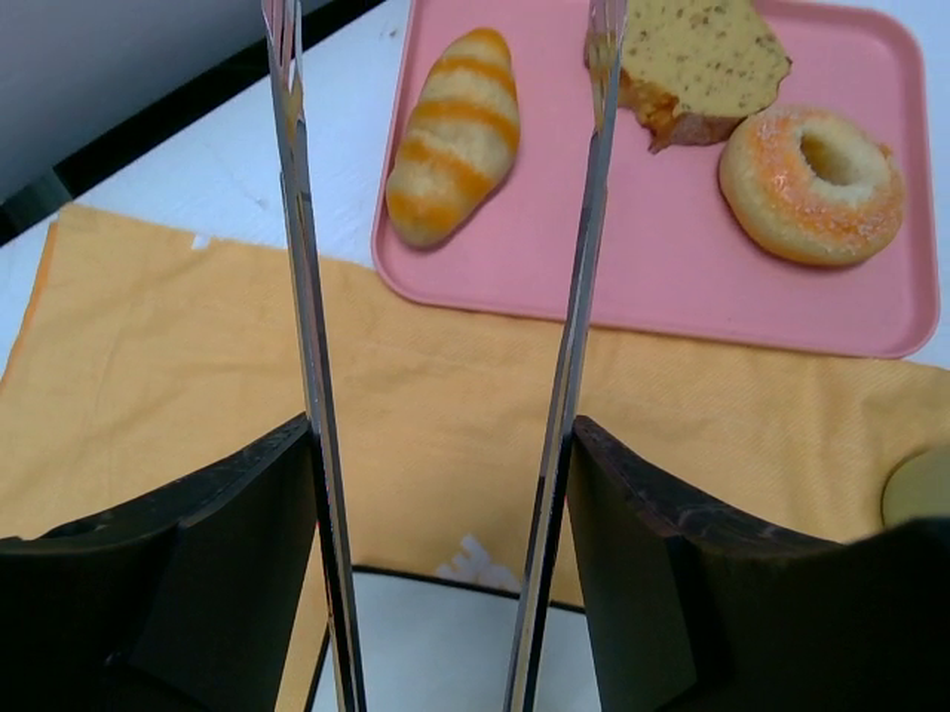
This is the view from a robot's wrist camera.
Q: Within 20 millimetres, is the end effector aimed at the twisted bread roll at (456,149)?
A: No.
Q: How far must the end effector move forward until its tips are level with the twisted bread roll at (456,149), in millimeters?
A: Approximately 189 millimetres.
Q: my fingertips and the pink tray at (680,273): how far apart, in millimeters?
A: Approximately 221 millimetres.
